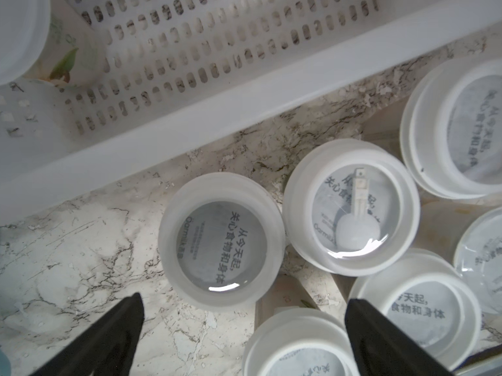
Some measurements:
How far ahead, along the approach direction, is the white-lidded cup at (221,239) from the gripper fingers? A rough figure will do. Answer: Estimated 1 in.
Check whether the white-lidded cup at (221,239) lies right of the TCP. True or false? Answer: False.
